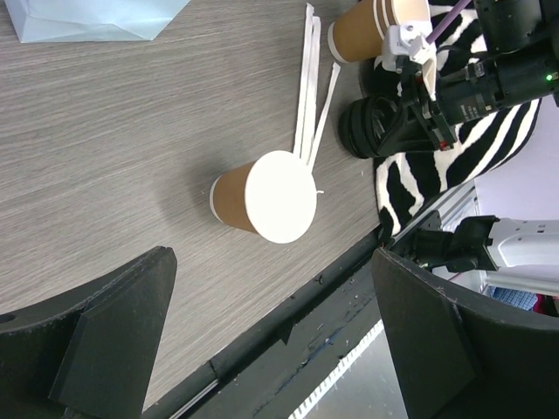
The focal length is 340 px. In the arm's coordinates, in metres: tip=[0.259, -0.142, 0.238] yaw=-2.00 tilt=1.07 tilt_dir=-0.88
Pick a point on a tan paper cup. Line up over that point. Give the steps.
Tan paper cup: pixel (265, 198)
Going straight down, the gripper lands at: (126, 236)
Offset right in the image ≈ 0.095 m
Offset up in the image ≈ 0.036 m
Image right, in the arm's axes = (cos(yaw), sin(yaw)) = (cos(-2.00), sin(-2.00)) = (-0.416, -0.909)
Image up, in the arm's axes = (-sin(yaw), cos(yaw)) = (0.909, -0.416)
Move = offset right · image right + offset up · image up = 0.095 · (-0.416, -0.909) + 0.036 · (0.909, -0.416) = (-0.007, -0.101) m
Target = tip + move = (0.259, -0.142) + (-0.007, -0.101) = (0.252, -0.243) m
Distance to move = √((-0.007)² + (-0.101)²) = 0.101 m
Lined up already (within 0.02 m)? 0.101 ≥ 0.02, so no
